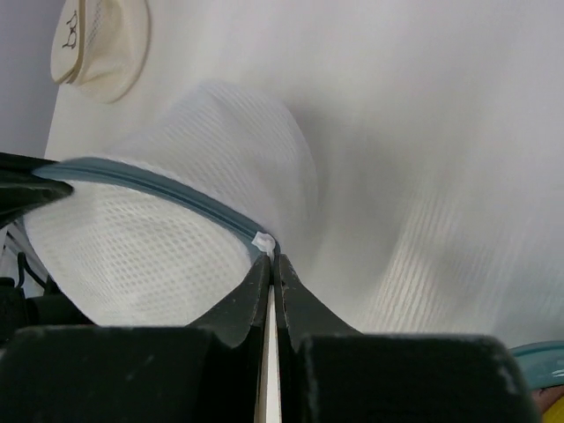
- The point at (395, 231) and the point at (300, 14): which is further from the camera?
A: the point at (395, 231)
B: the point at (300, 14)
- B
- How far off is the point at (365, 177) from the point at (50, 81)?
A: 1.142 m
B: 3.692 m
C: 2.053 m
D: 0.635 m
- D
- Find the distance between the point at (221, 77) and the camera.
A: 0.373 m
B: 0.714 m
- A
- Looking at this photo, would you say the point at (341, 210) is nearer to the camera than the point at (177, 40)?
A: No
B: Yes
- B
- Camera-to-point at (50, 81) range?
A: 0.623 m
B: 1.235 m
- A
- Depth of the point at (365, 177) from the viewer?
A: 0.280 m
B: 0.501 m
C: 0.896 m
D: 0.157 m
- A
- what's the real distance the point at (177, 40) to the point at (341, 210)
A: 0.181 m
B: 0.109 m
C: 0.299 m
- C
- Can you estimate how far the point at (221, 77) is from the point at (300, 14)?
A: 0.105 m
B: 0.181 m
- A
